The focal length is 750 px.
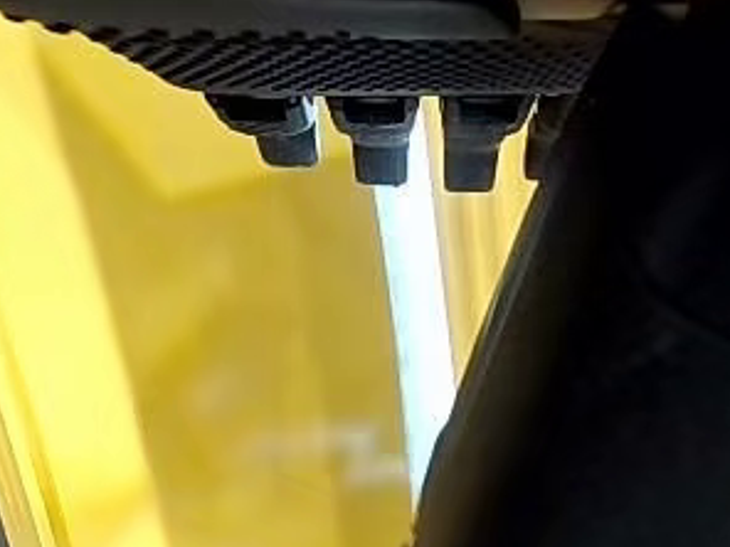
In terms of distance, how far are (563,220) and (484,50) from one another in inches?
0.86

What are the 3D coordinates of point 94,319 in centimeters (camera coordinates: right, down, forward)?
(-17.7, 3.0, 52.2)

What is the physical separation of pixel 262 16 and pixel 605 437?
0.172ft

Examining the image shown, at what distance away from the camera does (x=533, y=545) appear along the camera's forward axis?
0.259ft

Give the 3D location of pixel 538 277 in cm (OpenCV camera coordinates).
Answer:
(1.7, 0.0, 7.3)

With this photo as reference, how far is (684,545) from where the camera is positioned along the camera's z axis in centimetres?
7.4

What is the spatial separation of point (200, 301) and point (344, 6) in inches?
20.99

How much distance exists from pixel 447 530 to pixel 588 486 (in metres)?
0.020

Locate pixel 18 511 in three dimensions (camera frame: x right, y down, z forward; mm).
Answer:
(-222, 153, 524)

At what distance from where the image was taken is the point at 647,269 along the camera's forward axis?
6.5cm

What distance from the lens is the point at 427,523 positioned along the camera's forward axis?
93mm

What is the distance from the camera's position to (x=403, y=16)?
0.223 ft

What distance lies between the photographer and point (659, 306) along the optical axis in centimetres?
6.5

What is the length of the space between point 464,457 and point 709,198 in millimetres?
40

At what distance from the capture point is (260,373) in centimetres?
63.5

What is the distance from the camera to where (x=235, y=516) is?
62.7 centimetres

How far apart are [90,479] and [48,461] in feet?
0.109

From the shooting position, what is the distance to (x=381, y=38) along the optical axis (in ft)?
0.248
